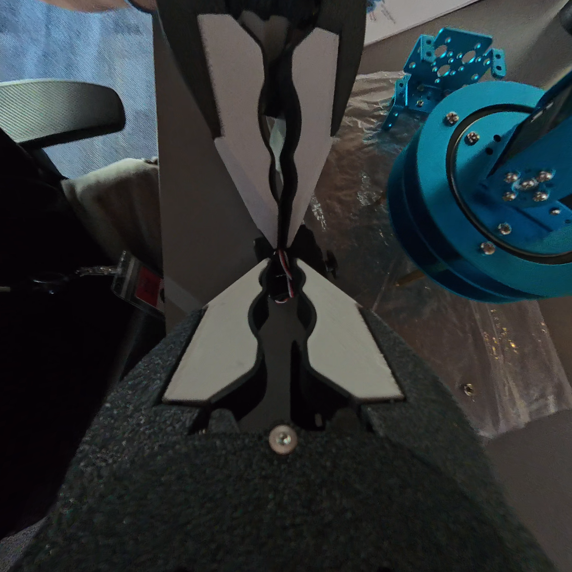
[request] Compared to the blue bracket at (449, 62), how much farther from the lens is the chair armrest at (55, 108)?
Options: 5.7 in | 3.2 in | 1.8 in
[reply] 5.7 in
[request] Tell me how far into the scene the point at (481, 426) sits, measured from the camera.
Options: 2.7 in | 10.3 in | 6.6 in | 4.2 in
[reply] 6.6 in
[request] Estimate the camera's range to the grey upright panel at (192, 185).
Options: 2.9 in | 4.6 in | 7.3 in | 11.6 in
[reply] 7.3 in
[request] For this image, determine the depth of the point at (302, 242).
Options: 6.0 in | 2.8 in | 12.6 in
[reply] 6.0 in
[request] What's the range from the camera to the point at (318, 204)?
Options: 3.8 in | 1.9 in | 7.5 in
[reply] 7.5 in
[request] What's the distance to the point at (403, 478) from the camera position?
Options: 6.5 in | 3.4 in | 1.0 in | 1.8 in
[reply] 1.8 in
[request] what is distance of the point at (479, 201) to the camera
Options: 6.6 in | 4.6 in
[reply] 4.6 in
